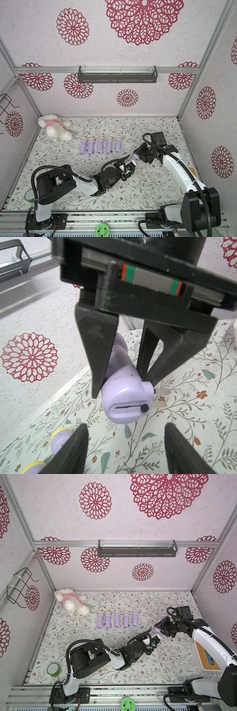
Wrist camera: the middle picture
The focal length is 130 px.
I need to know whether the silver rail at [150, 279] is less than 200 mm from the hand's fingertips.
yep
